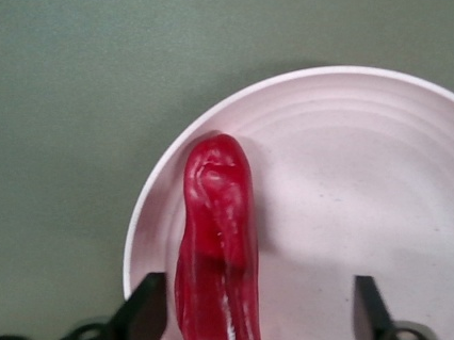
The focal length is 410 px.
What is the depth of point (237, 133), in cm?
19.1
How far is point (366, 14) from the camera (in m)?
0.20
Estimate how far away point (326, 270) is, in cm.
20.8
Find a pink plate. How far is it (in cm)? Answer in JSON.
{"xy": [387, 180], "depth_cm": 20.1}
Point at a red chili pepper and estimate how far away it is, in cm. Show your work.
Location: (216, 269)
Edge pixels: (176, 277), (257, 266)
Size in the image = sqrt((257 - 176)**2 + (277 - 266)**2) = 82 px
Actual size ~ 3.6 cm
Distance = focal length * actual size / size in the image = 410 * 3.6 / 82 = 18.0 cm
